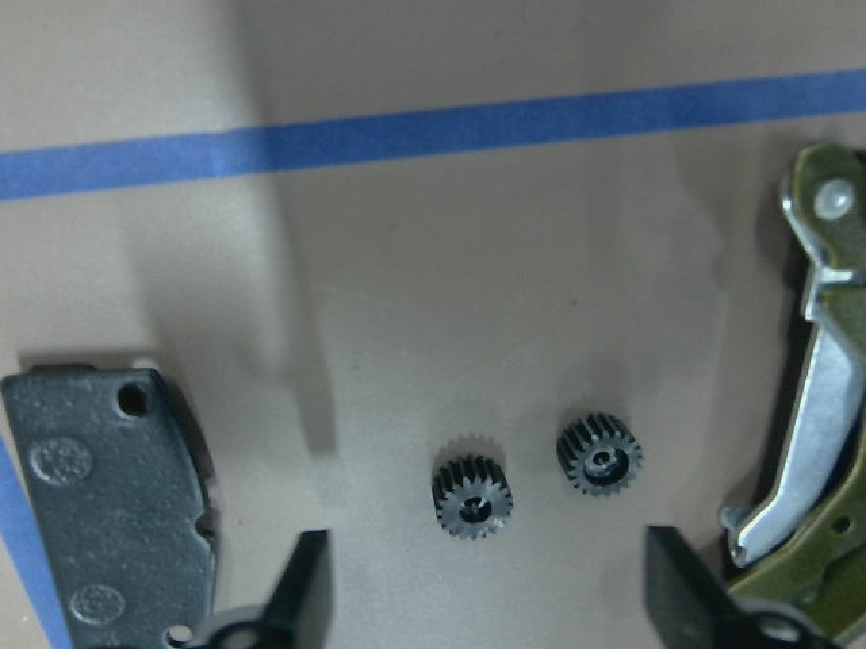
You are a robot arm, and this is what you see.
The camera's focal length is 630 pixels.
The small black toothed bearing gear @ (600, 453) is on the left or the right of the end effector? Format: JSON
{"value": "right"}
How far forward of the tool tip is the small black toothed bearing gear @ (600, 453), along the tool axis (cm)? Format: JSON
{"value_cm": 1.4}
